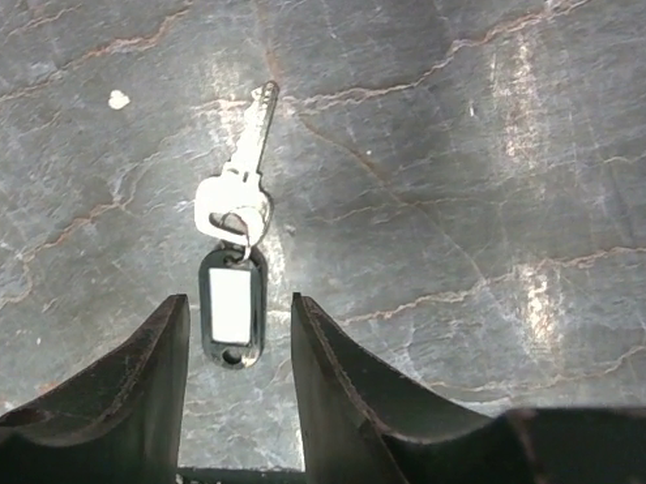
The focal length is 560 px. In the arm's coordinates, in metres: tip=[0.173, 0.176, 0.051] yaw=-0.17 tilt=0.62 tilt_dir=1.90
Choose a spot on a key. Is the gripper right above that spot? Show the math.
Key: pixel (231, 196)
Where the gripper would land: (281, 254)
Offset right in the image ≈ -0.017 m
Offset up in the image ≈ 0.019 m
Image right, in the arm's axes = (cos(yaw), sin(yaw)) = (cos(-0.17), sin(-0.17)) = (0.986, -0.169)
Image up, in the arm's axes = (-sin(yaw), cos(yaw)) = (0.169, 0.986)
Move = offset right · image right + offset up · image up = -0.017 · (0.986, -0.169) + 0.019 · (0.169, 0.986) = (-0.014, 0.022) m
New position = tip + move = (0.173, 0.176) + (-0.014, 0.022) = (0.159, 0.198) m
Length of the move = √((-0.014)² + 0.022²) = 0.026 m
Lined up (within 0.02 m)? 0.026 ≥ 0.02, so no
